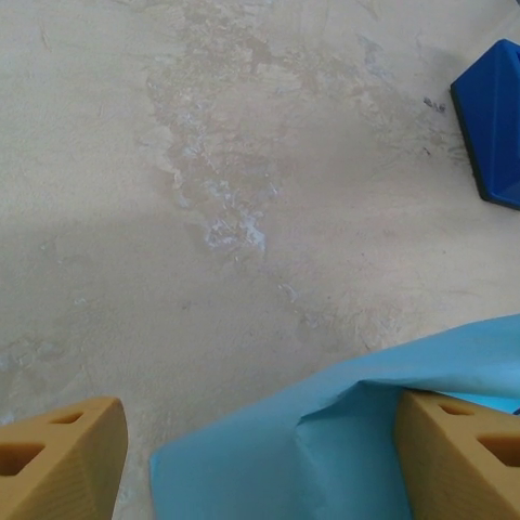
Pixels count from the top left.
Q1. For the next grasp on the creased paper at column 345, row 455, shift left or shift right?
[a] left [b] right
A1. b

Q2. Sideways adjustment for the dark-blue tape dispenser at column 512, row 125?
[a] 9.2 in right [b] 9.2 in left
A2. a

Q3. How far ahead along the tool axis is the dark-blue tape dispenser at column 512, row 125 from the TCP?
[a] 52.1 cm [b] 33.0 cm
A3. b

